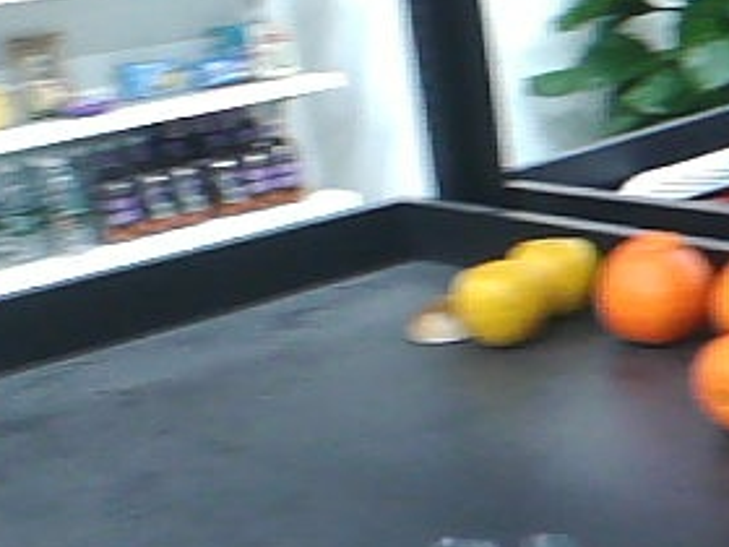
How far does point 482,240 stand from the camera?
1.388 meters

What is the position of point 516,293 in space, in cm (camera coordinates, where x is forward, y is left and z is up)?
(112.3, -13.3, -1.7)

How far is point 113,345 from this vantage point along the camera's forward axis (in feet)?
4.299

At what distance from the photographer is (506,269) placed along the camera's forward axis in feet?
3.750

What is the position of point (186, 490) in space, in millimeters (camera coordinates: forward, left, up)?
(921, 125, -154)

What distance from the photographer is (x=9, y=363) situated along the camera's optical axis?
4.144 ft

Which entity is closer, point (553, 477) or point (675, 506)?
point (675, 506)

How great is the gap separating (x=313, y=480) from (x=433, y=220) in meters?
0.595

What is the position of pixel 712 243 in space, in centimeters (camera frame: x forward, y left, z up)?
(110.8, -30.4, 2.6)

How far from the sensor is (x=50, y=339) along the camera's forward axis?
1.285 metres

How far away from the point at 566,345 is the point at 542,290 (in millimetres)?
56

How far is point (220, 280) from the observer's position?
4.514ft

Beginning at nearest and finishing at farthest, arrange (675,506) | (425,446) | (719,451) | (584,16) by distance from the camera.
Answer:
(675,506) < (719,451) < (425,446) < (584,16)

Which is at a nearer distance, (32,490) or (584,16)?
(32,490)

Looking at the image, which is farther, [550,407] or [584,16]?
[584,16]

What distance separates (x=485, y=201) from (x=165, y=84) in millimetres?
1865

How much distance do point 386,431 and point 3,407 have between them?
14.82 inches

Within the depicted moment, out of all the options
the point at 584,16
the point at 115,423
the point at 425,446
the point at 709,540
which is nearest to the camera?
the point at 709,540

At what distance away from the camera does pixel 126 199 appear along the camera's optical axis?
10.024 feet

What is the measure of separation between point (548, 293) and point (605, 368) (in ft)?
0.395

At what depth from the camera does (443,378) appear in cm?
107.6

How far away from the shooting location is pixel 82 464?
1.000 metres

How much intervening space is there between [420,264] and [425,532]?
0.689 meters
